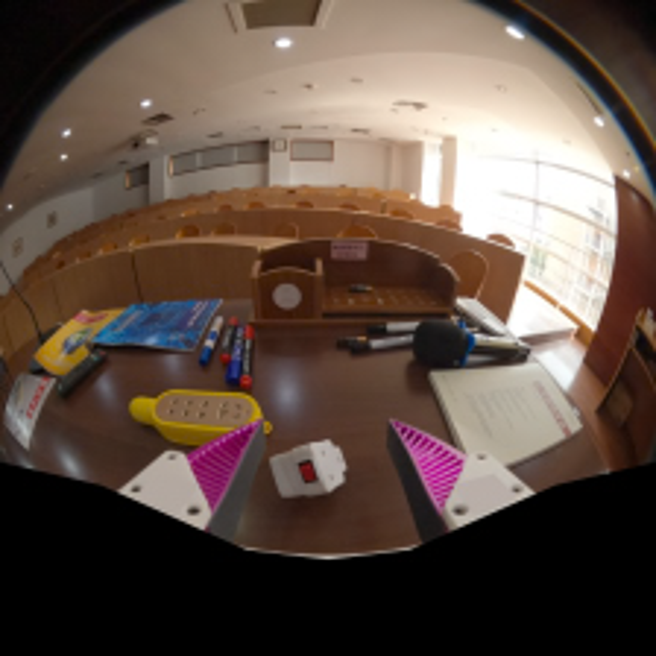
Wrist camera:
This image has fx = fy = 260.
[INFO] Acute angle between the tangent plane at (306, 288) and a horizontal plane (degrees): 86°
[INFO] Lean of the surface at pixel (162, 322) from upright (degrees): 88°
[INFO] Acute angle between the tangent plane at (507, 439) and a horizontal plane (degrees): 0°
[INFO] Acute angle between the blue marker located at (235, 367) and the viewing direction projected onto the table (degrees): 14°
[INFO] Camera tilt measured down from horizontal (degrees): 31°
